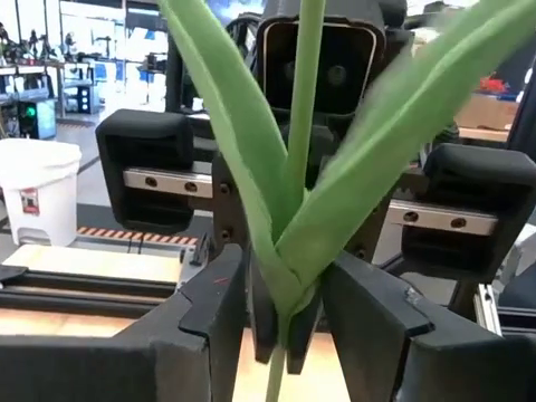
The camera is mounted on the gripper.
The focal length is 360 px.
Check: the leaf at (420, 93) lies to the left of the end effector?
no
